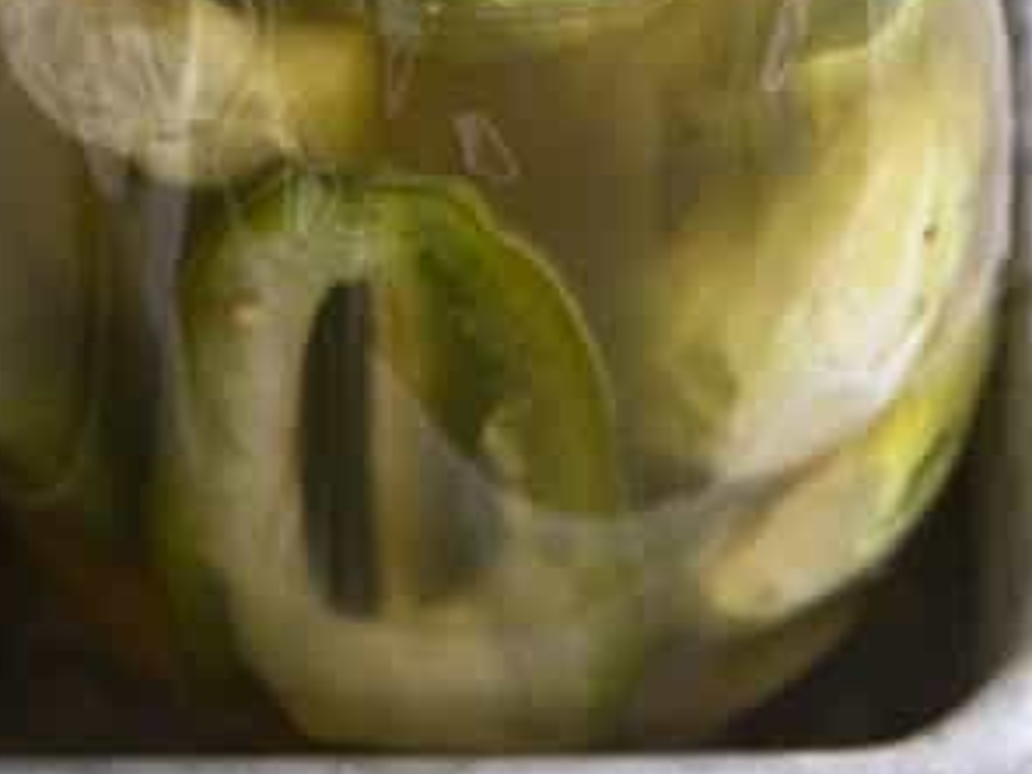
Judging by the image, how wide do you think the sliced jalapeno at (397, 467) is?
3 centimetres
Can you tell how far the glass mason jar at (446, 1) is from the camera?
48 centimetres
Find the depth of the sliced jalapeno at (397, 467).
52 centimetres
